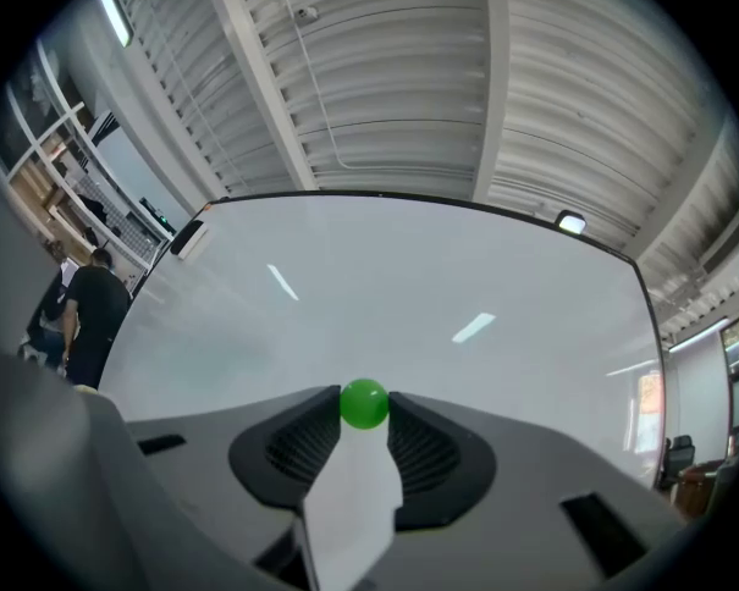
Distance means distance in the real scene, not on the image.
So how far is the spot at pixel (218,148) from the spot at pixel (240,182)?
54.0 cm
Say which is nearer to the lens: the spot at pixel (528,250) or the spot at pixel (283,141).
the spot at pixel (528,250)
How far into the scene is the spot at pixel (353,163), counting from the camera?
143.8 cm
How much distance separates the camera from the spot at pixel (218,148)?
144.3 cm
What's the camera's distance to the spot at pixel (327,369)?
18.3 cm
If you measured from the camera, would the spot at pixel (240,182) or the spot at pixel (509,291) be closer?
the spot at pixel (509,291)
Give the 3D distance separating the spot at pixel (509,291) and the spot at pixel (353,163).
173.8 cm
